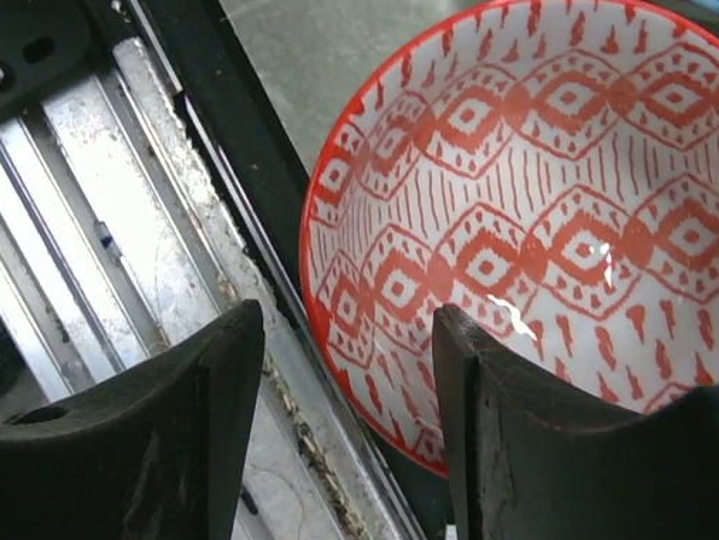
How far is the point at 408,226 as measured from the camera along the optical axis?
0.17 metres

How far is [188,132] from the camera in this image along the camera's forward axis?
0.18 m

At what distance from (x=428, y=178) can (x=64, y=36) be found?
122mm

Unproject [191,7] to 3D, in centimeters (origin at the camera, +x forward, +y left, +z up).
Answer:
(18.7, 5.8, 9.0)

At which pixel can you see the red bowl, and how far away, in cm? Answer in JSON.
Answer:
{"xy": [571, 179], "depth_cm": 16.7}

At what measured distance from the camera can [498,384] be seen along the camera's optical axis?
0.09m

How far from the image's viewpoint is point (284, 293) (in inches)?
7.60

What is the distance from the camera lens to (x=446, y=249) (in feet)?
0.57

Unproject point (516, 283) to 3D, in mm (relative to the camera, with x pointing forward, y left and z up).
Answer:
(176, -50, -4)

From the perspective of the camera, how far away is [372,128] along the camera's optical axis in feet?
0.44

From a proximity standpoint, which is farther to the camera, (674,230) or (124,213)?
(124,213)

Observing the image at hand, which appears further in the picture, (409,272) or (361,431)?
(361,431)

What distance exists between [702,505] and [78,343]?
19.8 centimetres

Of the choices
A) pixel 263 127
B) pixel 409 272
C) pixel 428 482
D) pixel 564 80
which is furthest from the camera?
pixel 263 127

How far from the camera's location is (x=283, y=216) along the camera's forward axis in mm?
196

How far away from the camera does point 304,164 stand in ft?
0.60

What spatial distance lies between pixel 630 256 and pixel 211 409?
13.6 centimetres
